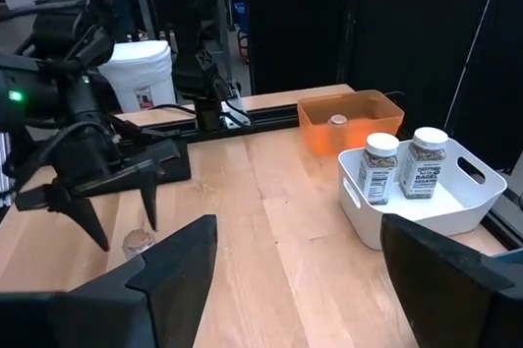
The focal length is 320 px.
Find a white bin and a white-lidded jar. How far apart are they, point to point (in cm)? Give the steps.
White bin: pixel (449, 213), depth: about 41.1 cm
White-lidded jar: pixel (377, 166), depth: about 45.2 cm
Difference in the image plane: about 10.1 cm
Depth difference = 45.2 - 41.1 = 4.1 cm
Distance = sqrt(difference in the image plane^2 + depth difference^2) = sqrt(10.1^2 + 4.1^2) = 10.9 cm
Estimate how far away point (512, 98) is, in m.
1.530
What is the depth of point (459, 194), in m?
0.491
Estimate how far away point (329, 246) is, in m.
0.445
